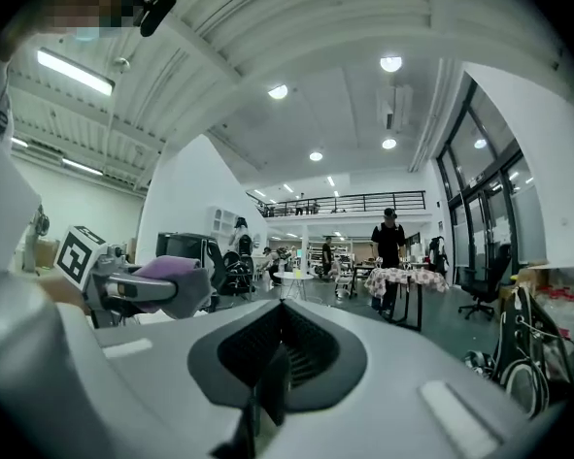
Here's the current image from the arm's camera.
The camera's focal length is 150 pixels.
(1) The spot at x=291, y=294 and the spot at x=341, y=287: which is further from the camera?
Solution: the spot at x=341, y=287
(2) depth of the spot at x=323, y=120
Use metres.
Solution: 4.66 m
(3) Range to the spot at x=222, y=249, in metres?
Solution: 3.54 m
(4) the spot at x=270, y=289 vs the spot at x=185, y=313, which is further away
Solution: the spot at x=270, y=289
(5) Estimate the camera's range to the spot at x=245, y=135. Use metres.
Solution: 5.64 m
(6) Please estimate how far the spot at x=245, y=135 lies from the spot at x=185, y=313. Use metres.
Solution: 7.12 m
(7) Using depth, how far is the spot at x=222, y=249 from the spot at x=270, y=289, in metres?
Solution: 1.57 m
